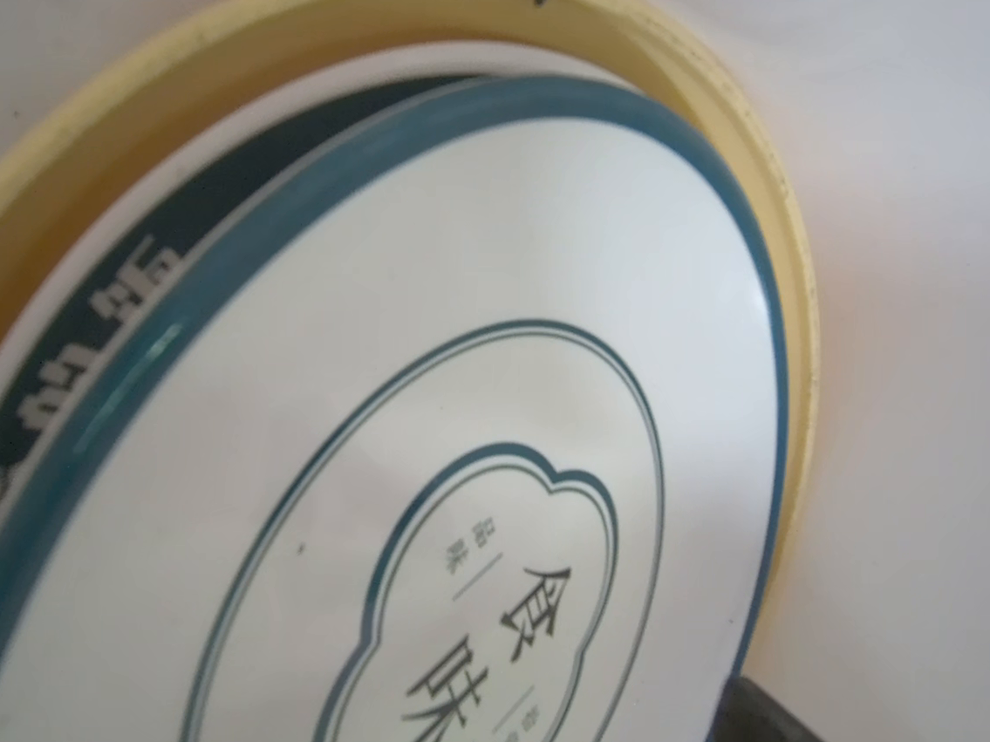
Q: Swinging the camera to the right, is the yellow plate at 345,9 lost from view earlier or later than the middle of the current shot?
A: Earlier
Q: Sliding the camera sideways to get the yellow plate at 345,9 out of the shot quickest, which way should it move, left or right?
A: Right
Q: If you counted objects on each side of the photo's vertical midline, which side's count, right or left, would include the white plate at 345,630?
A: Left
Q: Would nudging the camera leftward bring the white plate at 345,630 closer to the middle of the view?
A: Yes
